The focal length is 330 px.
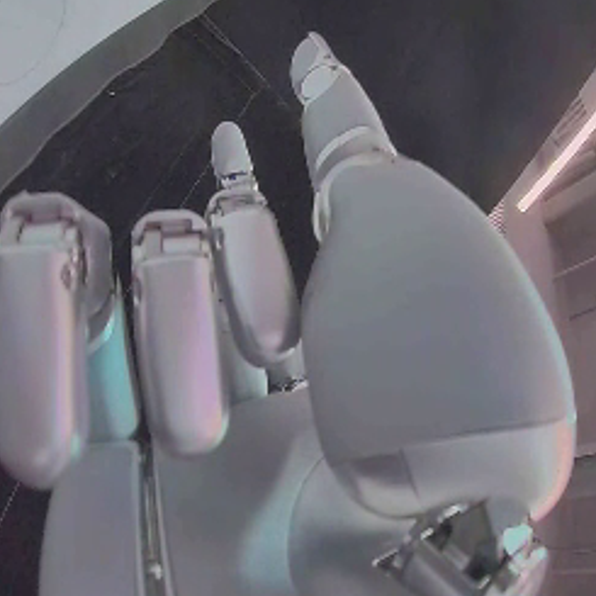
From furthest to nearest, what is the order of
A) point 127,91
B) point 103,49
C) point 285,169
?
point 285,169, point 127,91, point 103,49

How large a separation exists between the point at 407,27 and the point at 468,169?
1.691 feet

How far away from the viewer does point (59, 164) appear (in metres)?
0.56

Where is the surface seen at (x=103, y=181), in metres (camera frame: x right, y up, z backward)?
(-0.438, 0.185, -0.641)

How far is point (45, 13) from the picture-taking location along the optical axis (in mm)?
129

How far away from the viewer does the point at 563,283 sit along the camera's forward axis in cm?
215.4

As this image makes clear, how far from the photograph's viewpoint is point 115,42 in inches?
8.89

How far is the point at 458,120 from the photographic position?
102.6 cm

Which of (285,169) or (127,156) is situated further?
(285,169)

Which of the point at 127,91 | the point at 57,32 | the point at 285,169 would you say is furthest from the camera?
the point at 285,169

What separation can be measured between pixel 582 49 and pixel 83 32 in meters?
1.52

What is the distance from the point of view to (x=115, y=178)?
65.8cm

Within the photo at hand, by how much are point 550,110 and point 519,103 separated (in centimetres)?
16.1

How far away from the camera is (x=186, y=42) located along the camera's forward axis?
0.68 metres

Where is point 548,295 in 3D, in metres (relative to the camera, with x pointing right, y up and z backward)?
(1.866, -0.088, -2.049)

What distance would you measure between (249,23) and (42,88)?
0.77m

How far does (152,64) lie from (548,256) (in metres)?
2.70

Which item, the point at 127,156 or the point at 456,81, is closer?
the point at 127,156

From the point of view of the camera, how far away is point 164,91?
2.229 feet

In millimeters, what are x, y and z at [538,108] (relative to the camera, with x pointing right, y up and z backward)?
(935, 537, -949)

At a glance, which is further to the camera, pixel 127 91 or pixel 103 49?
pixel 127 91

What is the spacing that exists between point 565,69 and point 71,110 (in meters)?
1.48

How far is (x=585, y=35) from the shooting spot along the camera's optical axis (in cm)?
75.9
